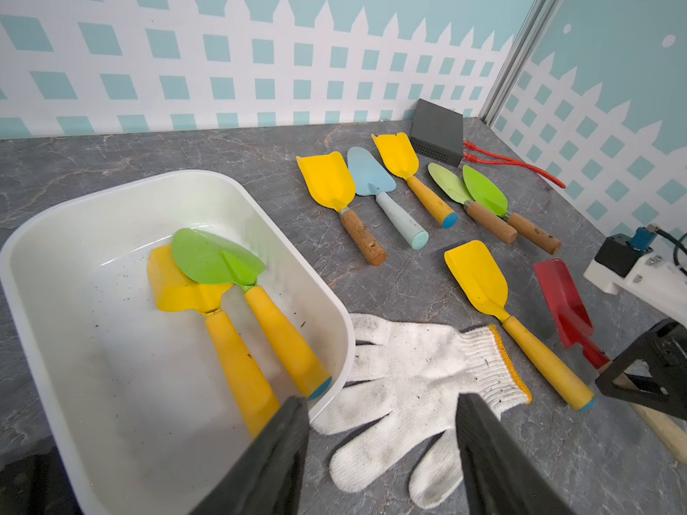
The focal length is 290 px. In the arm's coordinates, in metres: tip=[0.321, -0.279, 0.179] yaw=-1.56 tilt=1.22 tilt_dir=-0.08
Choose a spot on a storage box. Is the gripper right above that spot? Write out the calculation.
Storage box: at (95, 208)
Spot straight below the gripper: (326, 477)
Error right in the picture ≈ -0.218 m
Error up in the picture ≈ 0.157 m
Picture right, in the arm's axes = (cos(yaw), sin(yaw)) = (cos(-1.56), sin(-1.56)) = (0.011, -1.000)
Picture up, in the arm's axes = (-sin(yaw), cos(yaw)) = (1.000, 0.011)
Move = error right × picture right + error up × picture up = -0.218 × (0.011, -1.000) + 0.157 × (1.000, 0.011) = (0.155, 0.220) m
Target = tip + move = (0.321, -0.279) + (0.155, 0.220) = (0.476, -0.059) m
Length of the move = √(0.155² + 0.220²) = 0.269 m
Lined up (within 0.02 m)? 0.269 ≥ 0.02, so no
